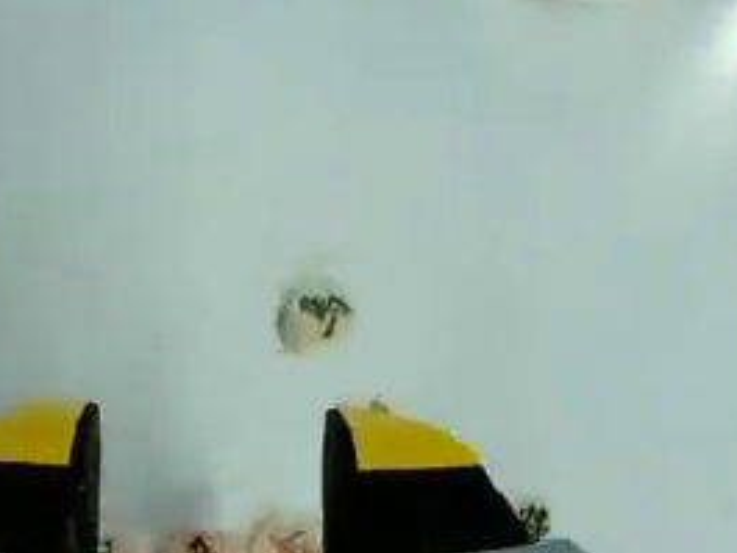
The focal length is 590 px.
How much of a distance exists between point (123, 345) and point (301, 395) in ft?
0.214

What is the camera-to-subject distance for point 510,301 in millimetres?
263

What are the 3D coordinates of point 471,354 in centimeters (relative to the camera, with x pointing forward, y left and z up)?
(24.4, -4.4, -3.3)

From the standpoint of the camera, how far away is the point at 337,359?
0.221 m

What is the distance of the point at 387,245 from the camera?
0.251 meters

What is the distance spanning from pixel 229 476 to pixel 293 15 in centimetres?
23.5

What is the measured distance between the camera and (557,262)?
28.5cm

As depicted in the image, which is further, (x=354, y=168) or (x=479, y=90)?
(x=479, y=90)

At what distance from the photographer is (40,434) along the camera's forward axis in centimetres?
8.3

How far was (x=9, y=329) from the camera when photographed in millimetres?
176

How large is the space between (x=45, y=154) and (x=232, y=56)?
10.6cm

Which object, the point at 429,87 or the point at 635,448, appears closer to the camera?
the point at 635,448

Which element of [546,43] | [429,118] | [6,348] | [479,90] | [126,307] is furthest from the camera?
[546,43]

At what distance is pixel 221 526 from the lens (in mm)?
180

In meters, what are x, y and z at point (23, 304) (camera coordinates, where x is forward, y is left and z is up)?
(0.181, 0.118, -0.015)

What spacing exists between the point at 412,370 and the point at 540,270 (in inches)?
3.50

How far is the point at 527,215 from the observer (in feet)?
0.952

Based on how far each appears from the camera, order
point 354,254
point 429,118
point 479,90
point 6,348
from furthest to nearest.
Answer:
point 479,90 → point 429,118 → point 354,254 → point 6,348

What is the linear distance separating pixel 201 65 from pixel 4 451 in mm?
222

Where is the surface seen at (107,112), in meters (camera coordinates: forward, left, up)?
(0.225, 0.111, 0.068)

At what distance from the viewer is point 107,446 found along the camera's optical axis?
17.5cm

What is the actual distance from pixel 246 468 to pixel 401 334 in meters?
0.081

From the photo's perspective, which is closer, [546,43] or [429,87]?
[429,87]
